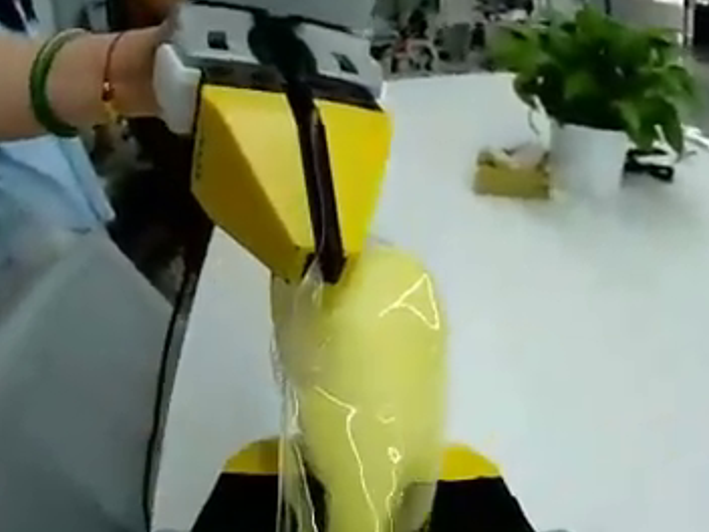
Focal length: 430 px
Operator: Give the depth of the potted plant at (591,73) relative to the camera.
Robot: 53.0 centimetres.
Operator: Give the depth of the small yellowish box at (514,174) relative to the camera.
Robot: 66.0 centimetres.
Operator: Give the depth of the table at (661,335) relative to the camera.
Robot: 38.0 centimetres.
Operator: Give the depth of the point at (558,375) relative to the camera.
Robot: 37.2 centimetres.
